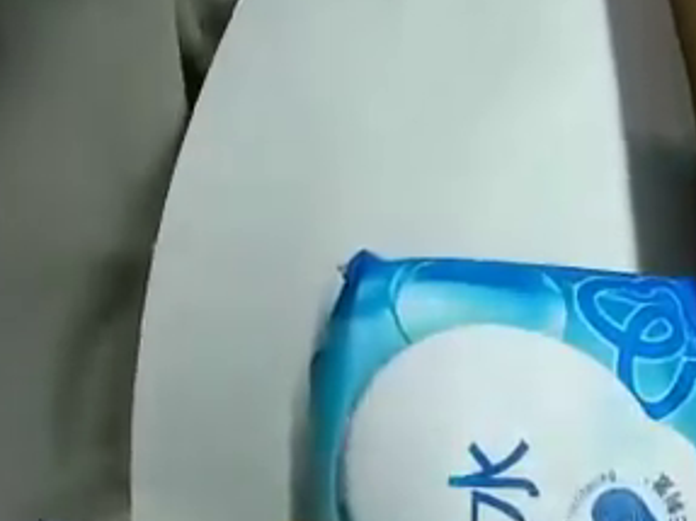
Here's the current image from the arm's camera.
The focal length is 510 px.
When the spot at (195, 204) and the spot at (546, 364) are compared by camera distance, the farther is the spot at (195, 204).
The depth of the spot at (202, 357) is 0.16 m.
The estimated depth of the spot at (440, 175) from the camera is 0.16 m.
